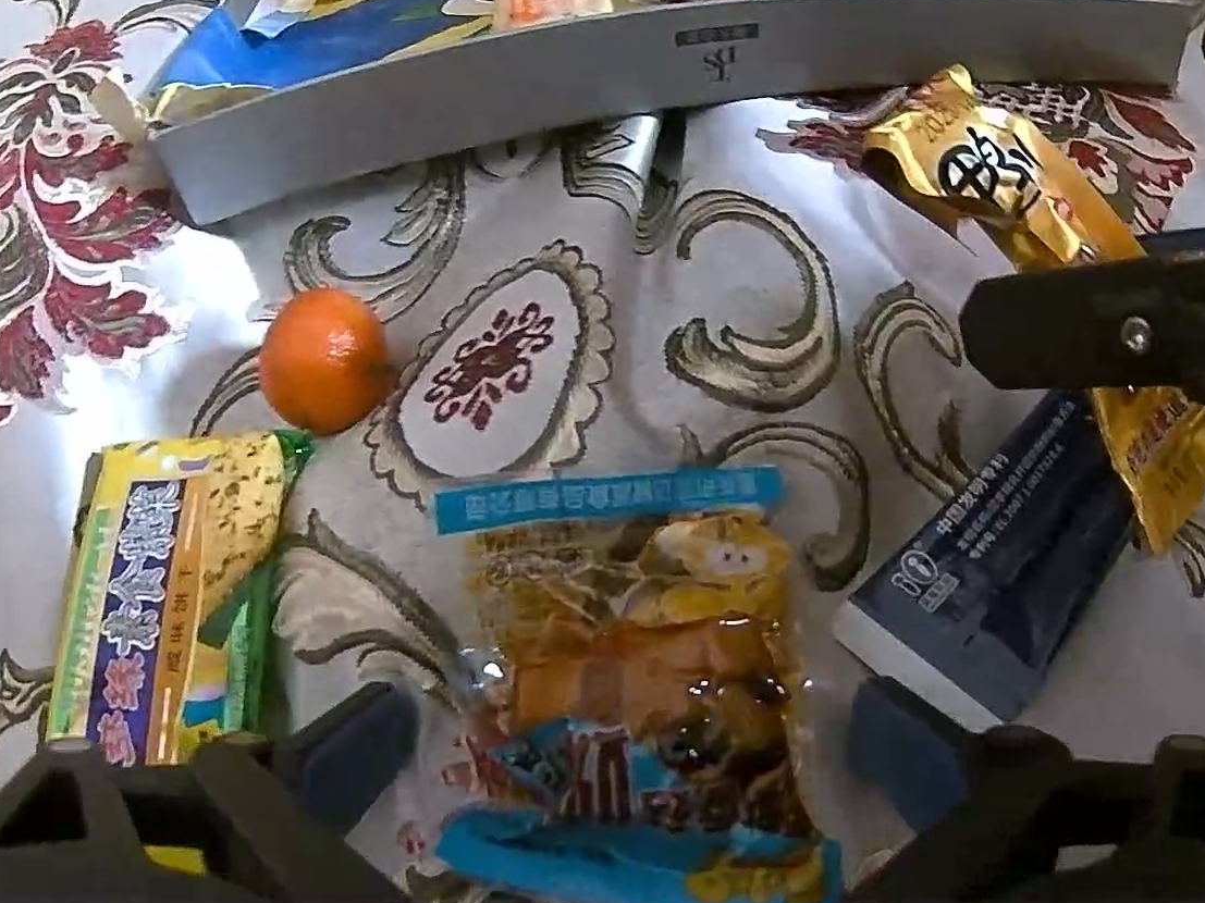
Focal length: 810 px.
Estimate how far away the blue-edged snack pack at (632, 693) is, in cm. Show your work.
Actual span ≈ 5.9 cm
Endpoints: (474, 694), (798, 692)
Apparent span = √((798 − 474)² + (694 − 692)²) = 324 px
Depth = focal length × actual span / apparent span = 810 × 5.9 / 324 = 14.8 cm
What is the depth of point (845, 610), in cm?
16.2
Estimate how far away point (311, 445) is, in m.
0.187
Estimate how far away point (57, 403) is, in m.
0.180
